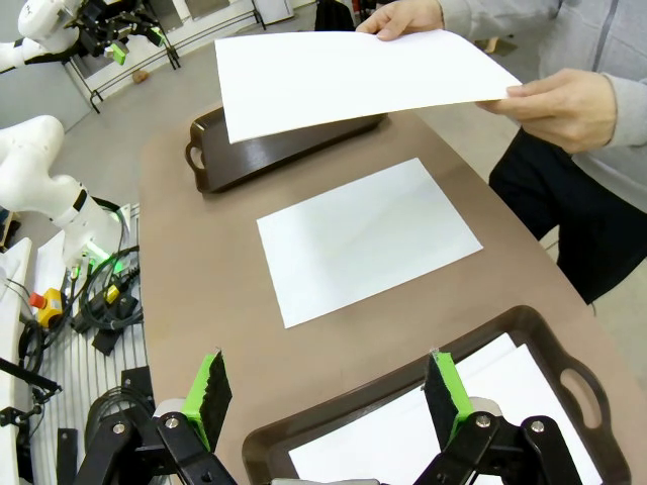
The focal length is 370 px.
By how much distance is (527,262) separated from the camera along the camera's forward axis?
455 millimetres

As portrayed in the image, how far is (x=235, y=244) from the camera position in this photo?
1.931 feet

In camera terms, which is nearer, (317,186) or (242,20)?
(317,186)

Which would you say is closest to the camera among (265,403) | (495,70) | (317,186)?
(495,70)

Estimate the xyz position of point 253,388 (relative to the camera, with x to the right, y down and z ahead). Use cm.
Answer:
(-9.4, 17.5, 44.5)

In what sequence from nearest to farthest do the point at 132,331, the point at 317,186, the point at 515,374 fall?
the point at 515,374
the point at 317,186
the point at 132,331

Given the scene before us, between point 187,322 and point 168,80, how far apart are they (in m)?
3.696

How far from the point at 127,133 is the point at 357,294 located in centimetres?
318.6

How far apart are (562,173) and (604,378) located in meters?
0.387

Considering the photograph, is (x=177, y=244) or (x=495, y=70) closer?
(x=495, y=70)

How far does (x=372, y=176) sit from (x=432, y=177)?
3.95 inches

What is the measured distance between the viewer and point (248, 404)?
434 mm

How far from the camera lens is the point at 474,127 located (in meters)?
1.858

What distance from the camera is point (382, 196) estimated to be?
0.575 meters

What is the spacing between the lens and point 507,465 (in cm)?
8.3

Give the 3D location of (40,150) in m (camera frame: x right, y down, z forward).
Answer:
(-0.616, -0.224, 0.592)

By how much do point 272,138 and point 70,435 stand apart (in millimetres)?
786

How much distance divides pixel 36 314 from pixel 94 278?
0.798 feet

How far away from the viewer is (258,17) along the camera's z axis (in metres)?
3.439

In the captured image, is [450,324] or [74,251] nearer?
[450,324]

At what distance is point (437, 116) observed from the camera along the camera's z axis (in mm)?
1972

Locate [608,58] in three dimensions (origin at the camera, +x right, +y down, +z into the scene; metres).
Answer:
(0.376, -0.261, 0.327)

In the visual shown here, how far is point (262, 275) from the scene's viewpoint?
54.1 cm
